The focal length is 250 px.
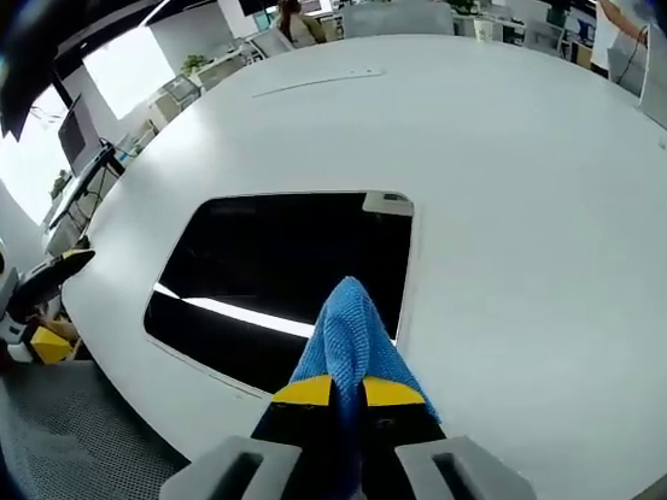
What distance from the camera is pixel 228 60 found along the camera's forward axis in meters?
2.804

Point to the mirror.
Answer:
(284,277)

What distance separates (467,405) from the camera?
0.102 m

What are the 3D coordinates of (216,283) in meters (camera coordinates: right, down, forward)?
(-0.094, 0.026, 0.187)

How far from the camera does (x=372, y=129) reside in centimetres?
26.4

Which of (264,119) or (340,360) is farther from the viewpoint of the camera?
(264,119)

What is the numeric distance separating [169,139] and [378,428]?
0.755 metres

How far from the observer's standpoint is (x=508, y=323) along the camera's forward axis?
0.392 feet

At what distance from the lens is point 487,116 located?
0.795 ft

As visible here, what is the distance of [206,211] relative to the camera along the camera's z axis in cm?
24.9

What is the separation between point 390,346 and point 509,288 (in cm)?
9.1

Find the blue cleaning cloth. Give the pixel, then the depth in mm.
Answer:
(350, 333), 103 mm

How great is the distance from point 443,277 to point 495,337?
0.050 meters

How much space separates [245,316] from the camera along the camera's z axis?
16.3 cm

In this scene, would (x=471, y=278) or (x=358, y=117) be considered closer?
(x=471, y=278)

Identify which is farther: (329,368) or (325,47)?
(325,47)

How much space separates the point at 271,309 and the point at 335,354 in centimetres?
7.6

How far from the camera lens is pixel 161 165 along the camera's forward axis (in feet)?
1.385

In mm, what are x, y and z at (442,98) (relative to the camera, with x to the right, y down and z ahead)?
(151, -216, 286)
